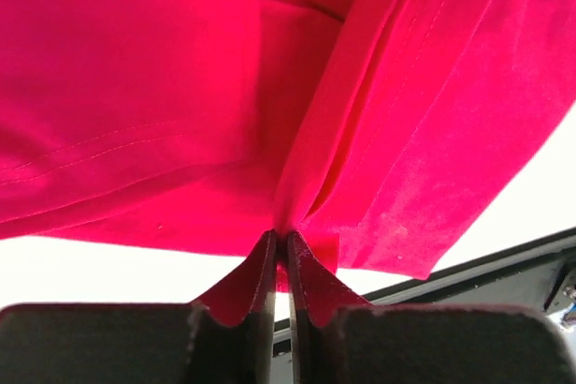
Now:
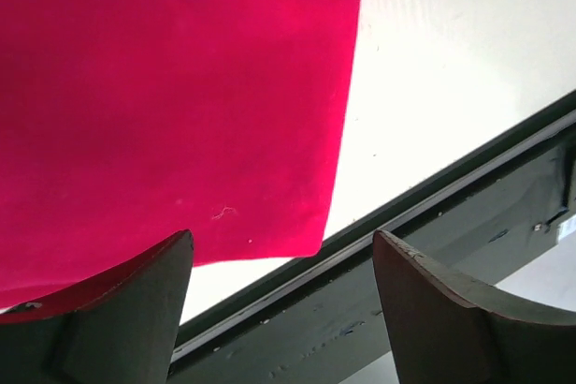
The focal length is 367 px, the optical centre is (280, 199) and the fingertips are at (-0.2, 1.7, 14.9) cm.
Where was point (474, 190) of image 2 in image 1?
[502, 275]
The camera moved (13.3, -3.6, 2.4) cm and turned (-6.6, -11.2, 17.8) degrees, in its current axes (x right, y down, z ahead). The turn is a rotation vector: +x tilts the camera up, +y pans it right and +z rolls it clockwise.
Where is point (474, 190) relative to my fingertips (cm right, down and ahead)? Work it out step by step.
In image 1: (502, 275)
Lens distortion: small
With the camera's turn undone = (502, 275) rotated by (6.6, 11.2, -17.8) degrees = (620, 147)
Parallax in x = 620 - 474 = 146 px
Pixels from centre = 620 - 280 = 340 px
Depth = (focal length * move right - pixels from centre * move ahead) / parallax = (367 * 13.3 - 340 * 2.4) / 146 = (4881.1 - 816) / 146 = 4065.1 / 146 = 27.8 cm
Right of the camera: about 15.0 cm
Down from the camera: about -0.7 cm
Offset = (right, down, depth) - fingertips = (15.0, -0.7, 27.8) - (-0.2, 1.7, 14.9) = (15.2, -2.4, 12.9) cm
Between the fingers? no
